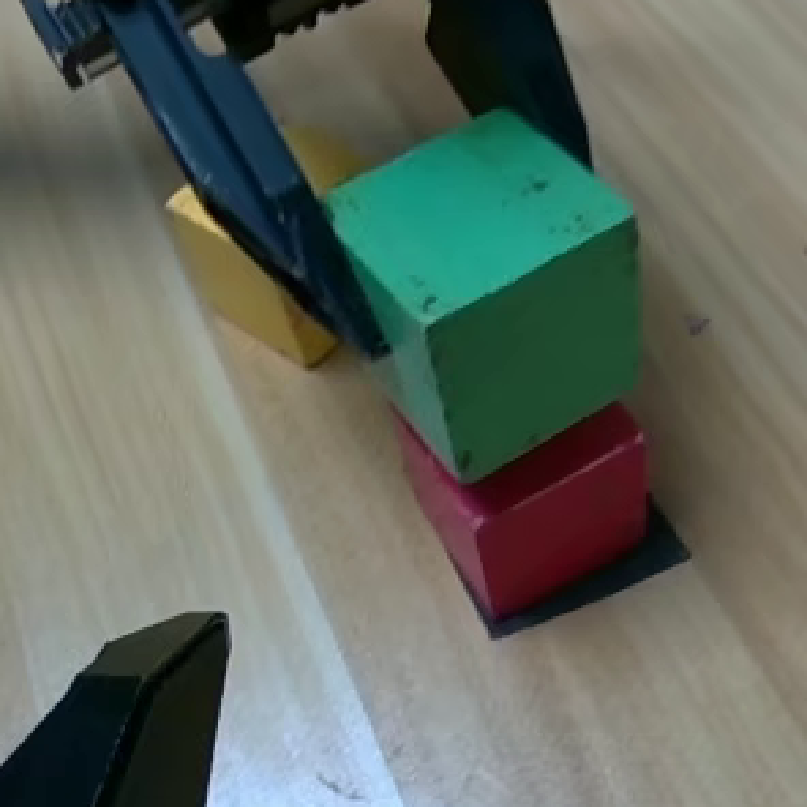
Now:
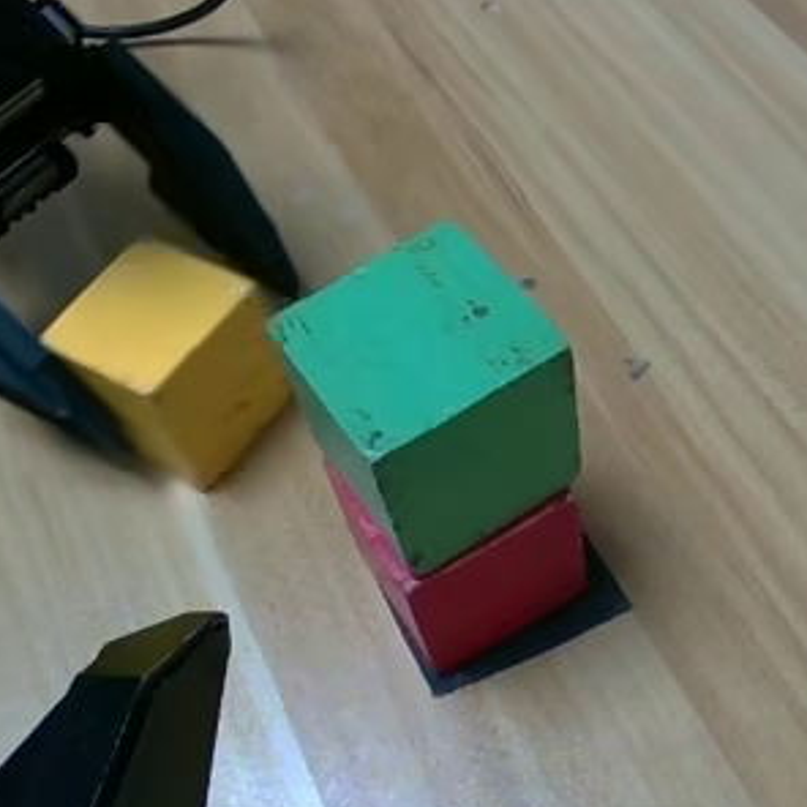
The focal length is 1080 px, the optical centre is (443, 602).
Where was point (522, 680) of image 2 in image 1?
[580, 625]
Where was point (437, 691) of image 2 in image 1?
[495, 633]
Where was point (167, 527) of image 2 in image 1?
[219, 459]
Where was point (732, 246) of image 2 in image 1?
[793, 209]
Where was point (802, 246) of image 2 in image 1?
out of view
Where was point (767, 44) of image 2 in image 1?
out of view
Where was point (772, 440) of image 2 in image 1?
out of view
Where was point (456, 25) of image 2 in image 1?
out of view
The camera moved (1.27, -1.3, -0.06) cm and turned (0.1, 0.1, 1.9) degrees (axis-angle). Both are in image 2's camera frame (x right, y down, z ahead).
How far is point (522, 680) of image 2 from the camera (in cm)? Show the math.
Same point in image 1: (580, 625)
Lens distortion: small
With the camera's turn undone = (580, 625) rotated by (-0.1, -0.1, -1.9) degrees = (579, 622)
Disparity in y = 622 - 680 = -58 px
Pixels from centre = 622 - 602 = 20 px
Depth = (focal length · move down - pixels from centre · move ahead) / disparity = (1080 · (-1.3) - 20 · (-0.06)) / (-58) = (-1404 - (-1.2)) / (-58) = -1402.8 / (-58) = 24.2 cm
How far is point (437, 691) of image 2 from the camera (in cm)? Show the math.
Same point in image 1: (495, 633)
Lens distortion: small
With the camera's turn undone = (495, 633) rotated by (-0.1, -0.1, -1.9) degrees = (494, 633)
Disparity in y = 633 - 691 = -58 px
Pixels from centre = 633 - 602 = 31 px
Depth = (focal length · move down - pixels from centre · move ahead) / disparity = (1080 · (-1.3) - 31 · (-0.06)) / (-58) = (-1404 - (-1.86)) / (-58) = -1402.14 / (-58) = 24.2 cm
